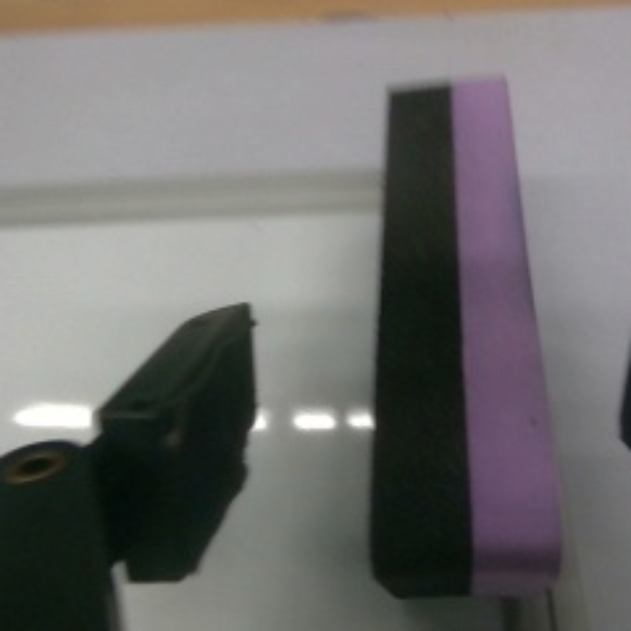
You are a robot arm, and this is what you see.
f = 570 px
(1) Hey, how wide's the purple-and-black eraser located at <464, 356>?
Solution: ~2.8 cm
